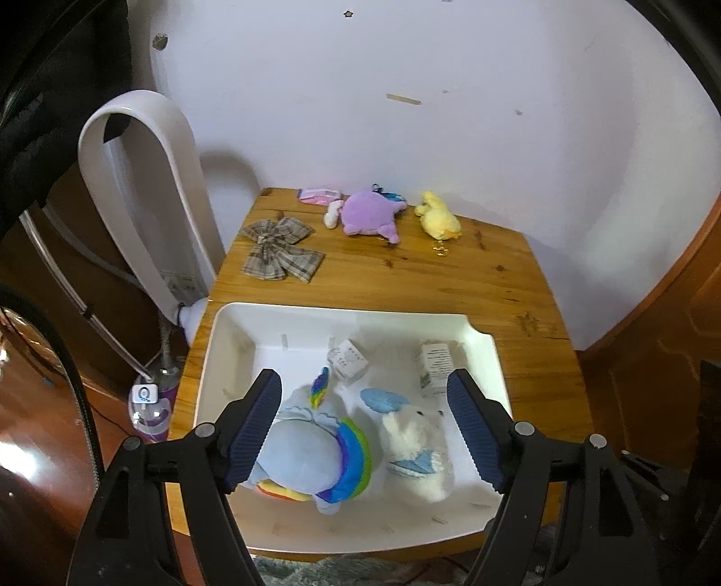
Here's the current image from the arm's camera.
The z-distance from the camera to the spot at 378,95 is 0.40 metres.
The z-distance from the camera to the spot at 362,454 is 0.24 metres.
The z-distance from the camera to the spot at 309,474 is 0.21 metres.
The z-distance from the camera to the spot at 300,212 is 0.52 metres.
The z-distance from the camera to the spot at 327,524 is 0.22 metres.
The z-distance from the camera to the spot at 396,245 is 0.50 metres.
